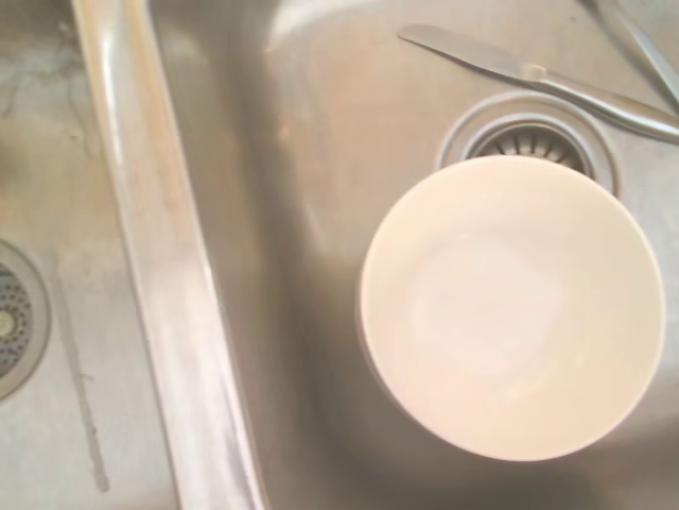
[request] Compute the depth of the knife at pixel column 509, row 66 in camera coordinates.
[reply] around 396 mm
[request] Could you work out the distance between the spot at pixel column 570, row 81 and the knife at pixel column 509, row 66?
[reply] around 37 mm
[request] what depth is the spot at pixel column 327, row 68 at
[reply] around 403 mm
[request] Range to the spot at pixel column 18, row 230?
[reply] around 399 mm
